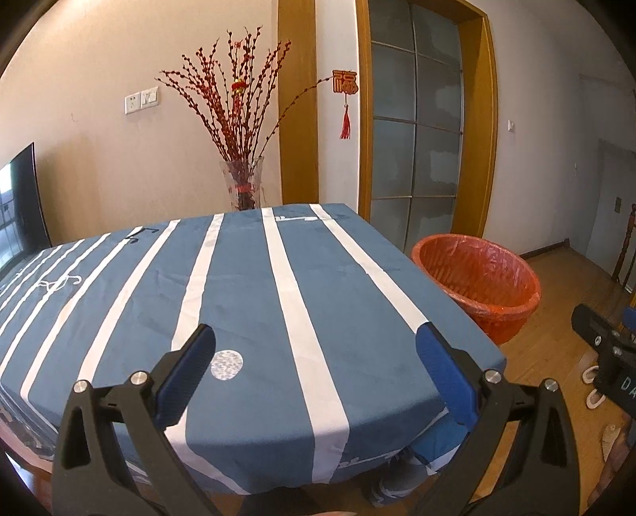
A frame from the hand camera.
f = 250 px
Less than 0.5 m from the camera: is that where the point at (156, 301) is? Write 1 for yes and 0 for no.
1
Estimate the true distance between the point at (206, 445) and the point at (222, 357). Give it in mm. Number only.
94
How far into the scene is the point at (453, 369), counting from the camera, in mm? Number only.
74
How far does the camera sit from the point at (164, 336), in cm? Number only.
23.2
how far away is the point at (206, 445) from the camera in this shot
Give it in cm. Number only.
13.4
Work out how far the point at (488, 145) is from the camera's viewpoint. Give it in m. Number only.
1.183
